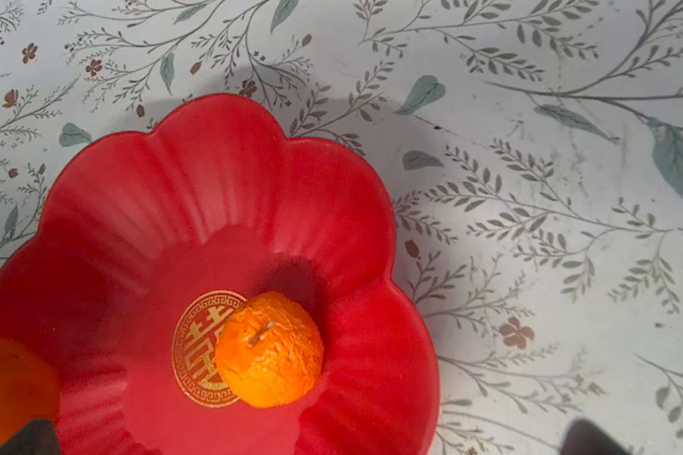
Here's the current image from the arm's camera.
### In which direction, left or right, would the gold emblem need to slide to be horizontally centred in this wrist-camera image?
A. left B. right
B

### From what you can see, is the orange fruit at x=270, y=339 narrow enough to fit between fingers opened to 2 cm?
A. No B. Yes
A

